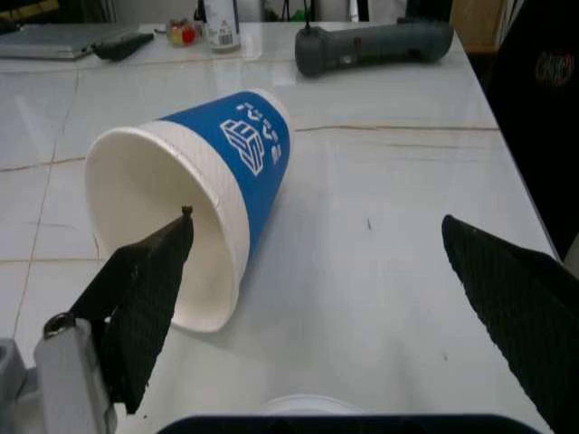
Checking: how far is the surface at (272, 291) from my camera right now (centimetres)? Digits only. 17.8
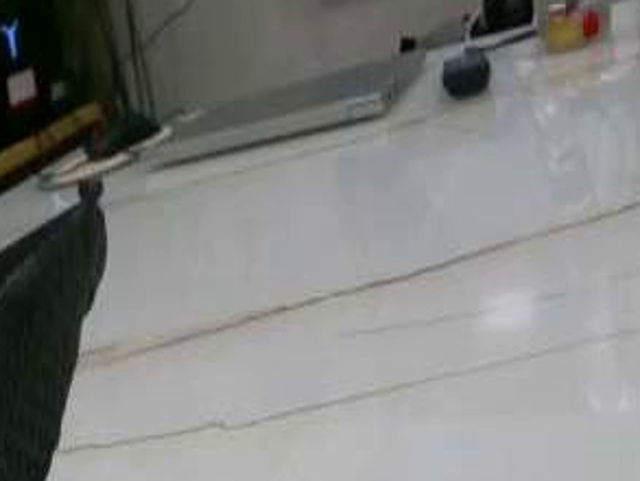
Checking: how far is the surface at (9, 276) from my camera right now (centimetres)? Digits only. 9.3
